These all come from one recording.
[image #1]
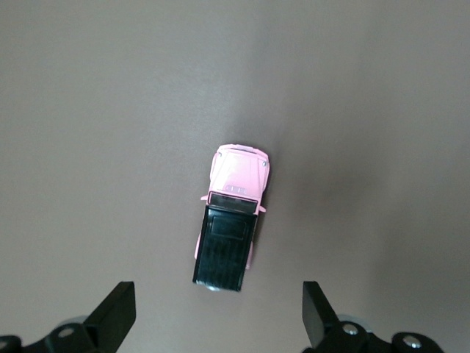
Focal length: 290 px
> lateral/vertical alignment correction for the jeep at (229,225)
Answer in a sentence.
Centering the claw on the jeep at (229,225) means moving it 0.4 cm to the right and 1.8 cm up.
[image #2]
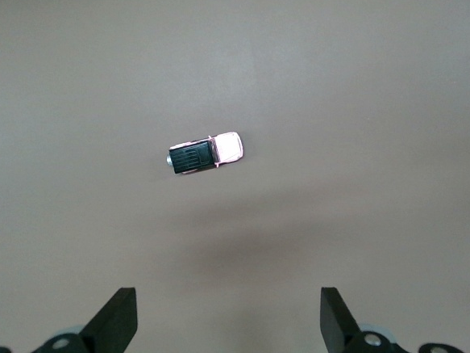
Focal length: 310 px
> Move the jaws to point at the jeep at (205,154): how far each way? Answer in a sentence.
The in-plane displacement between the gripper axis and the jeep at (205,154) amounts to 6.6 cm to the left and 6.5 cm up.
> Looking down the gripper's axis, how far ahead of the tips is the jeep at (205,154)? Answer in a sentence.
Measured along the approach axis, the fingertips are short of the jeep at (205,154) by 38.2 cm.
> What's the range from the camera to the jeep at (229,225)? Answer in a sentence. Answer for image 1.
The range from the camera to the jeep at (229,225) is 23.7 cm.
